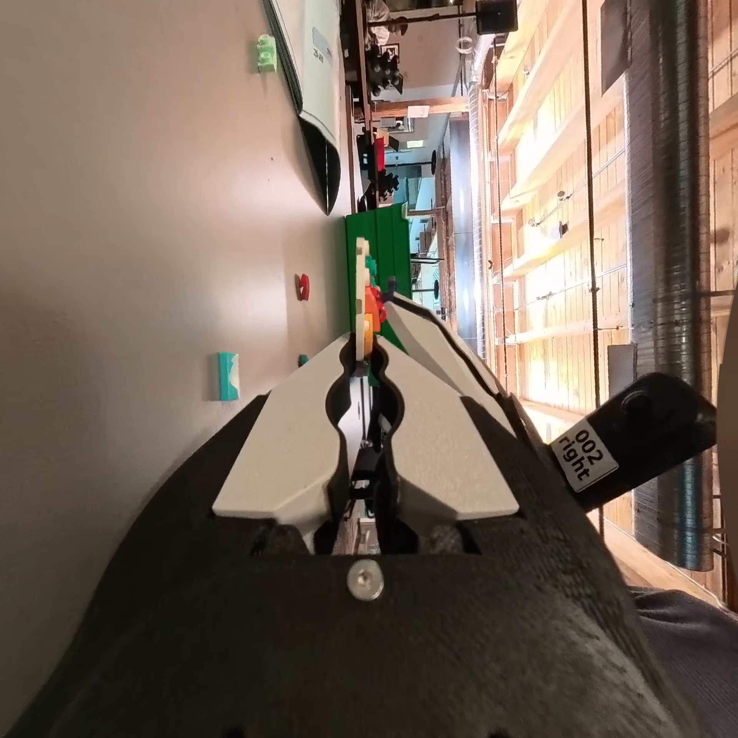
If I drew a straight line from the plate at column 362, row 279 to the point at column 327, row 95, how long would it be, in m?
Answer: Just about 0.227 metres.
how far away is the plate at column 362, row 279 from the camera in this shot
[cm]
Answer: Close to 11.8 centimetres.
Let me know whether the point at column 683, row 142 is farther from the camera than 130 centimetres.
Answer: yes
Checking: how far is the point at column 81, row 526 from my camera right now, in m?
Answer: 0.054 metres or so.
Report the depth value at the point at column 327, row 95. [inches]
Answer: Close to 9.7 inches.
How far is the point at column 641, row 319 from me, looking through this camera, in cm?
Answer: About 220.4 centimetres.
